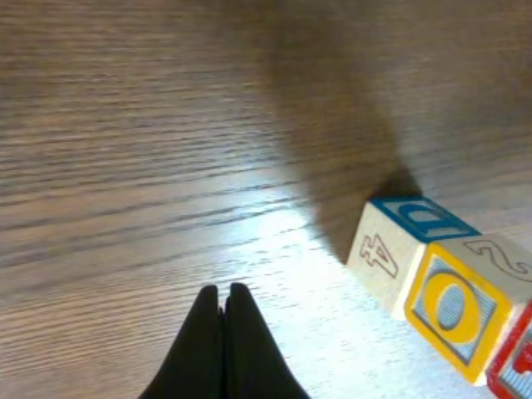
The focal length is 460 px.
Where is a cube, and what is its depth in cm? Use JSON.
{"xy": [482, 274], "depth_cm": 12.6}
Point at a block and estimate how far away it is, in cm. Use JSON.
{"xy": [406, 222], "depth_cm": 15.3}
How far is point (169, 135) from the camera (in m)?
0.128
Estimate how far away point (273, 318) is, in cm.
17.2
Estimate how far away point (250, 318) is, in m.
0.076
